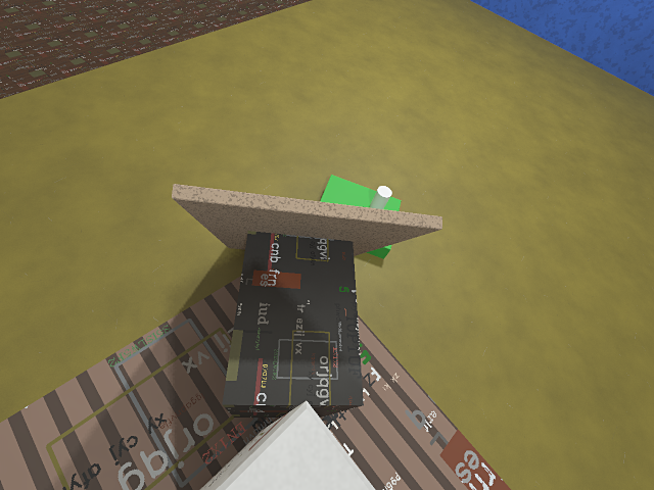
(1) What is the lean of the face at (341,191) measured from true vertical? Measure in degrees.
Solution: Approx. 90°.
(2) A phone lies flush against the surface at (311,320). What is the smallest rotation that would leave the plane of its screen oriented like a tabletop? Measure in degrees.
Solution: Approx. 0°.
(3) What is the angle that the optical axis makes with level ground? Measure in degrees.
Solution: Approx. 56°.
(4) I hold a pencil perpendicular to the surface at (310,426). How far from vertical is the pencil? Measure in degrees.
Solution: Approx. 0°.
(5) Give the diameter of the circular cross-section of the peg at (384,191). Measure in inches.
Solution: Approx. 0.7 inches.
